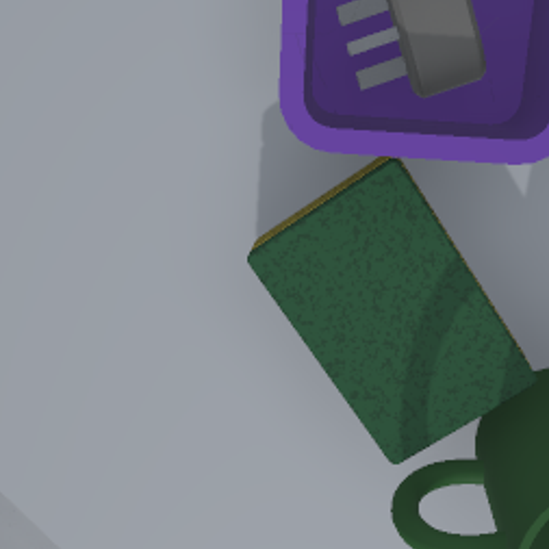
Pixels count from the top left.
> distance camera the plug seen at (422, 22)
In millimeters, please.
283 millimeters.
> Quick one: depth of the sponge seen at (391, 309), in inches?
12.6 inches.
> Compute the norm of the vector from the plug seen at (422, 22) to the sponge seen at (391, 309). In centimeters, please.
9.8 centimeters.
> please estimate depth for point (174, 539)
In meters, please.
0.384 meters.
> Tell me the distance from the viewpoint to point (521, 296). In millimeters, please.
345 millimeters.
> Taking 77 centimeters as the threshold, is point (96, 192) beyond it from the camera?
No.
